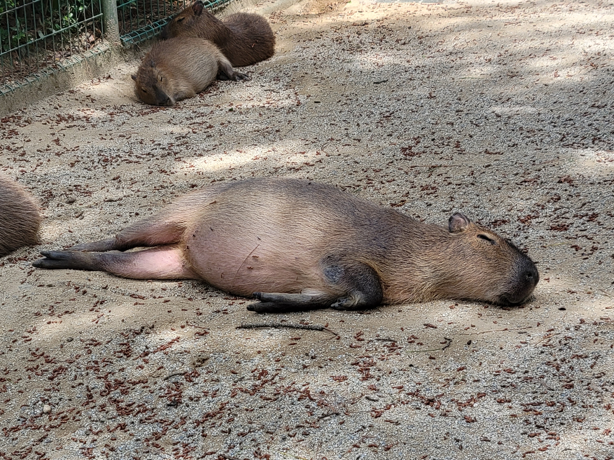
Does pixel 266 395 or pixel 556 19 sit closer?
pixel 266 395

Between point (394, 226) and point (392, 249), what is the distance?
0.46 ft

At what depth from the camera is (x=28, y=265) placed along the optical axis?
4.19 m

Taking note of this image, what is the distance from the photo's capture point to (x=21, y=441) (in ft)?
8.89

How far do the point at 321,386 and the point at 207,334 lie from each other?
62 cm

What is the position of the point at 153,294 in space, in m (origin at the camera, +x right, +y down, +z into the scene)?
(-0.73, 0.31, 3.75)

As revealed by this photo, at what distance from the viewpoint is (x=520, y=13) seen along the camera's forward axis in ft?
26.7

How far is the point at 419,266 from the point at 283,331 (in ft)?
2.46

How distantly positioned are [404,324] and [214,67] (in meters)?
4.90

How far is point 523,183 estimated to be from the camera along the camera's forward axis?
4.78m

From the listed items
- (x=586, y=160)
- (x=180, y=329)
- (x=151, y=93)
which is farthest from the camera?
(x=151, y=93)

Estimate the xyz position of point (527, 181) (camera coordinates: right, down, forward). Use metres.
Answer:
(1.34, -0.30, 4.80)

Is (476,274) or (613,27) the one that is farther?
(613,27)

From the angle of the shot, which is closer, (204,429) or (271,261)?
(204,429)

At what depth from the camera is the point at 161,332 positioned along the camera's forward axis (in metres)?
3.32

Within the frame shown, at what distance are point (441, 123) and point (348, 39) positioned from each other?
8.51ft

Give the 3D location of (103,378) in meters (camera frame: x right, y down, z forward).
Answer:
(-0.78, 0.57, 3.04)

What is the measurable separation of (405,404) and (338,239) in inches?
42.5

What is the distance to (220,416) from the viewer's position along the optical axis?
2.76m

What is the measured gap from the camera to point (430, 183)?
16.2 feet

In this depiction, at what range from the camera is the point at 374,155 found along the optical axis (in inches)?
217

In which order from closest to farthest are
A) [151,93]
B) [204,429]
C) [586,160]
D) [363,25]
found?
[204,429] < [586,160] < [151,93] < [363,25]

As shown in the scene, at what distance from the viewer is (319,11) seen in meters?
9.36
